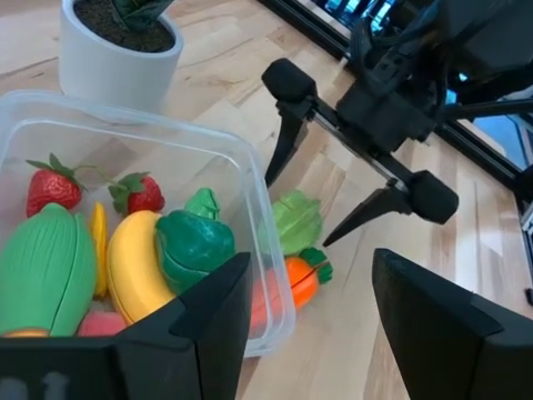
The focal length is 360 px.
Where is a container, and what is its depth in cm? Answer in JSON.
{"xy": [41, 122], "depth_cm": 22.1}
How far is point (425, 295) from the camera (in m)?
0.074
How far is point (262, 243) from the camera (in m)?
0.243
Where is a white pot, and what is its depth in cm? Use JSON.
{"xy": [120, 77], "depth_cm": 28.8}
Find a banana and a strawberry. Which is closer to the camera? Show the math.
Banana: at (139, 290), depth ~ 21.2 cm
Strawberry: at (137, 196), depth ~ 25.6 cm
Comparison: 21.2 < 25.6
Closer: banana
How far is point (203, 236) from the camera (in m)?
0.220
